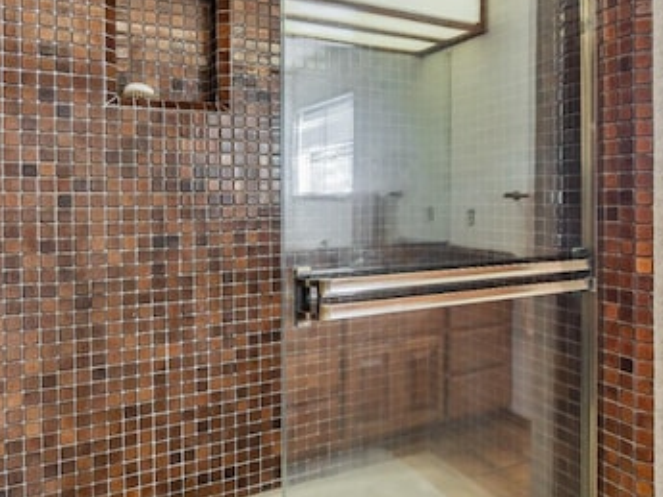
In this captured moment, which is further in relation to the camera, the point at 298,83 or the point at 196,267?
the point at 196,267

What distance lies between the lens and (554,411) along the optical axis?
1355mm

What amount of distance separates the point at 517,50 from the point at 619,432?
935 mm

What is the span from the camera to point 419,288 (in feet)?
3.76

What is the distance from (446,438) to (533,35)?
968 millimetres

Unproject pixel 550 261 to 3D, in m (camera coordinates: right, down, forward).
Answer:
(0.52, 0.03, 1.28)

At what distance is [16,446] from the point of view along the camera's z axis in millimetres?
1476

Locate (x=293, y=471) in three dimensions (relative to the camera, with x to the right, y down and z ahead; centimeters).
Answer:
(-7, 42, 107)

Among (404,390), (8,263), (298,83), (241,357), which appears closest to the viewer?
(298,83)

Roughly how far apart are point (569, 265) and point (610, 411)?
0.36 meters

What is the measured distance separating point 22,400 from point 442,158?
123cm

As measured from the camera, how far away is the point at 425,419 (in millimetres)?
1229

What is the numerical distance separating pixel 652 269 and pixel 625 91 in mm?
417

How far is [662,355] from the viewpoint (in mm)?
1216

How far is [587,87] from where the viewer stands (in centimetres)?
129

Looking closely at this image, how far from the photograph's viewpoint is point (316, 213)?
3.43 ft

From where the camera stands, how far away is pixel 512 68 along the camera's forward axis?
1.24 metres

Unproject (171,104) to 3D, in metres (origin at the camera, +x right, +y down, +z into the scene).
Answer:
(-0.45, -0.42, 1.57)

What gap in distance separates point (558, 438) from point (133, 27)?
5.21ft

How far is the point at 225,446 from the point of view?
1.72m

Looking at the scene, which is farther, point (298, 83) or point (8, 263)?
point (8, 263)

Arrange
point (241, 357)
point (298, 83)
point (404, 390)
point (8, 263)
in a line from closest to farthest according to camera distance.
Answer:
point (298, 83), point (404, 390), point (8, 263), point (241, 357)
